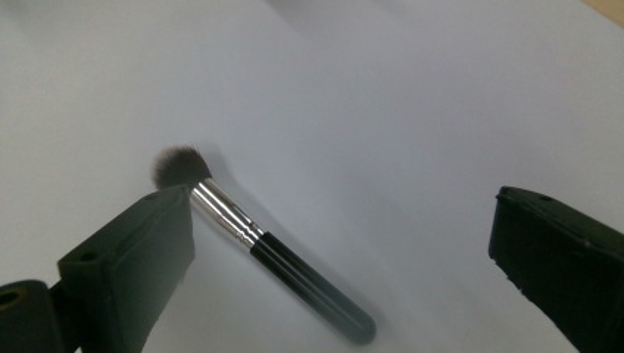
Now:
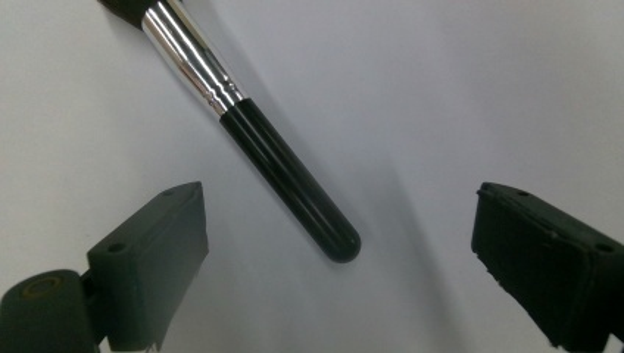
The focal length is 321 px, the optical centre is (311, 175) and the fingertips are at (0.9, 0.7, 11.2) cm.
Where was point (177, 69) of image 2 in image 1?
[215, 222]
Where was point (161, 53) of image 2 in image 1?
[201, 214]
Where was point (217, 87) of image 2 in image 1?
[244, 229]
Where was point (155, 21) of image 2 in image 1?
[197, 195]
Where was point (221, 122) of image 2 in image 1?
[251, 254]
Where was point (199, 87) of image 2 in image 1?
[231, 231]
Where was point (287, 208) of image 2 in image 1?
[311, 311]
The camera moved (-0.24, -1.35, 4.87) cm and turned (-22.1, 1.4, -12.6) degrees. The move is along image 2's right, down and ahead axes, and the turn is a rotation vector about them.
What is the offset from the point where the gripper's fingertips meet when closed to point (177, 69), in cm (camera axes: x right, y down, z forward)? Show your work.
In image 1: (215, 222)
Lens distortion: small
With the camera's turn undone = (215, 222) rotated by (22.1, -1.4, 12.6) degrees = (209, 73)
Disparity in x = 209 - 177 = 32 px
Pixels from centre = 209 - 311 = -102 px
Depth = (focal length * move right - pixels from centre * move ahead) / disparity = (321 * (-0.24) - (-102) * 4.87) / 32 = (-77.04 - (-496.74)) / 32 = 419.7 / 32 = 13.1 cm
Right of the camera = (x - centre x) * depth / focal length = (177 - 311) * 13.1 / 321 = -5.5 cm
Down from the camera = (y - centre y) * depth / focal length = (69 - 175) * 13.1 / 321 = -4.3 cm
From the fingertips = (right, down, depth) - fingertips = (-5.5, -4.3, 13.1) - (0.9, 0.7, 11.2) = (-6.4, -5.0, 1.9) cm
Between the fingers? no
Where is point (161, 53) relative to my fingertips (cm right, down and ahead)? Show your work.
In image 1: (201, 214)
Lens distortion: small
With the camera's turn undone = (201, 214) rotated by (22.1, -1.4, 12.6) degrees = (195, 61)
Disparity in x = 195 - 161 = 34 px
Pixels from centre = 195 - 311 = -116 px
Depth = (focal length * move right - pixels from centre * move ahead) / disparity = (321 * (-0.24) - (-116) * 4.87) / 34 = (-77.04 - (-564.92)) / 34 = 487.88 / 34 = 14.3 cm
Right of the camera = (x - centre x) * depth / focal length = (161 - 311) * 14.3 / 321 = -6.7 cm
Down from the camera = (y - centre y) * depth / focal length = (53 - 175) * 14.3 / 321 = -5.4 cm
From the fingertips = (right, down, depth) - fingertips = (-6.7, -5.4, 14.3) - (0.9, 0.7, 11.2) = (-7.6, -6.1, 3.1) cm
Between the fingers? no
